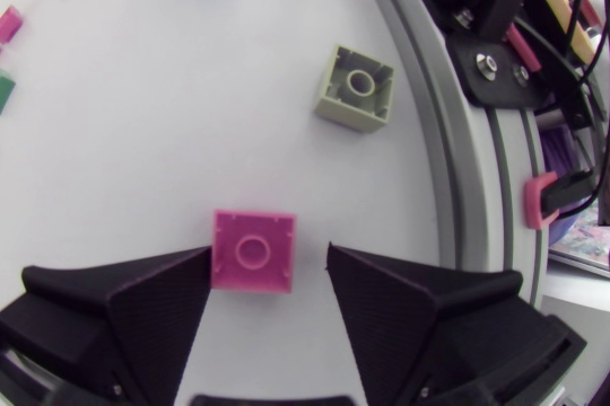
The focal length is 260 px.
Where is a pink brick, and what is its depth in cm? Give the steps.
Location: (253, 241)
Endpoints: (212, 248), (291, 253)
Size in the image = √((291 − 212)² + (253 − 248)²) = 79 px
Real size ≈ 3.2 cm
Depth = focal length × real size / size in the image = 260 × 3.2 / 79 = 10.5 cm
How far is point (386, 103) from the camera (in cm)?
10.4
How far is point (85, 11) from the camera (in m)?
0.12
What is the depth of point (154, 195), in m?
0.12
